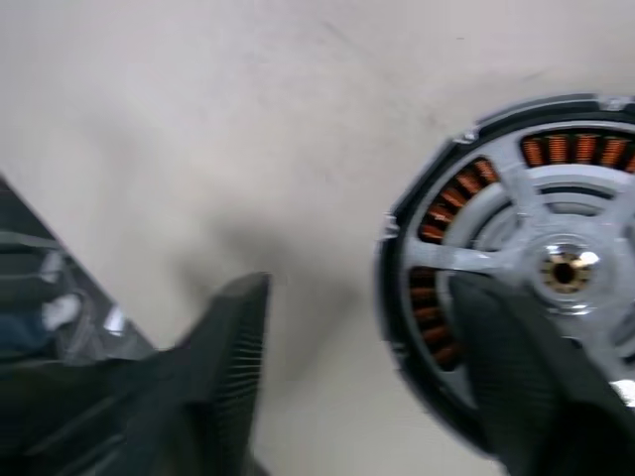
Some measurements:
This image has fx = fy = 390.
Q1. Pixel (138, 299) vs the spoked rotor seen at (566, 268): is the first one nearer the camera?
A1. nope

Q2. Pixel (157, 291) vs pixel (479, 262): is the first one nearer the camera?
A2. nope

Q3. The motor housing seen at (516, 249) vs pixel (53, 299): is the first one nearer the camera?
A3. yep

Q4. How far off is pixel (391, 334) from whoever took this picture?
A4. 0.102 m

